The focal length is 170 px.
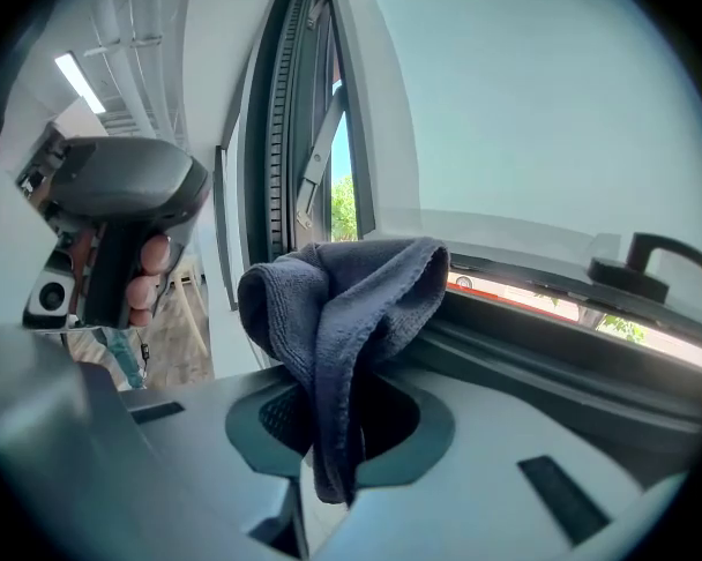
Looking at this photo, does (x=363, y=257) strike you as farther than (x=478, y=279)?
No

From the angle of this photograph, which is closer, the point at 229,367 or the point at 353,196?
the point at 353,196

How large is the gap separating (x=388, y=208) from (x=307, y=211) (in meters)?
0.143

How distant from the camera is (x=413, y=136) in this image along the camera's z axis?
0.215 meters

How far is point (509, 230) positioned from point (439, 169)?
0.129 meters

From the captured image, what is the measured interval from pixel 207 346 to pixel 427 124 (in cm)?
179.7

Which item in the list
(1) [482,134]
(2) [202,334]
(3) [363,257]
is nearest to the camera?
(3) [363,257]

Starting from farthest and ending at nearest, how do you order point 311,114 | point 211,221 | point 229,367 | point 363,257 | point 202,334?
point 211,221 → point 202,334 → point 229,367 → point 311,114 → point 363,257

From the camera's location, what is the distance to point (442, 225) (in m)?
0.239

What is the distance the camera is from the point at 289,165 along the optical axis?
199 millimetres

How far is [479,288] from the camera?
0.206 metres

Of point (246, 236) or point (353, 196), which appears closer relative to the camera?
point (246, 236)

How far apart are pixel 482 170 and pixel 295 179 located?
25.0 cm

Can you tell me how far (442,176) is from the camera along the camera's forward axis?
21.2 cm

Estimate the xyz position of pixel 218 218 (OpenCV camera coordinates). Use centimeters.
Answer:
(-132.0, -60.9, 143.5)

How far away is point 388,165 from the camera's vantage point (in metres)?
0.265

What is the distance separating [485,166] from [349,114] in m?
0.229

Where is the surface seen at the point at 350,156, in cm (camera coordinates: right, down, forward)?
(-0.1, -21.3, 26.1)

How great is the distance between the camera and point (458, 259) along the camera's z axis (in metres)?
0.206

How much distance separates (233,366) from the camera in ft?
3.343

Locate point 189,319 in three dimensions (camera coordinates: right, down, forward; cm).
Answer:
(-115.9, 28.9, 98.0)

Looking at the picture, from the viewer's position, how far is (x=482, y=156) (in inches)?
6.44

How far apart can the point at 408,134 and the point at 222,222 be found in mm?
1895
